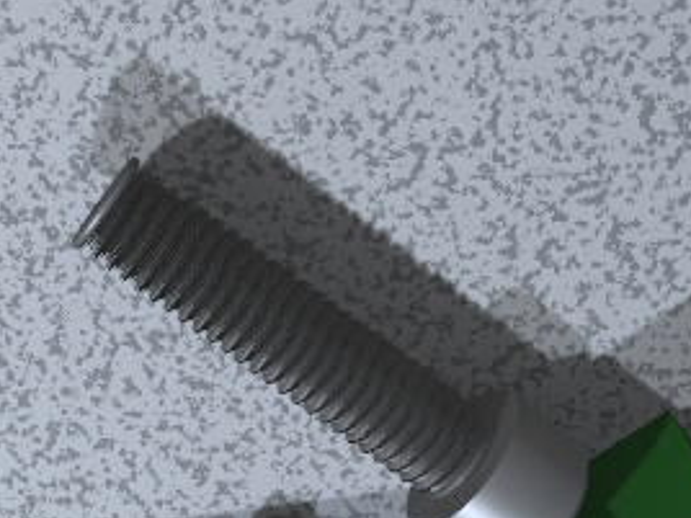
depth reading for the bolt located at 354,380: 21.8 cm
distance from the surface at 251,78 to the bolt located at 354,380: 5.7 cm
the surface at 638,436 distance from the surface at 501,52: 8.0 cm
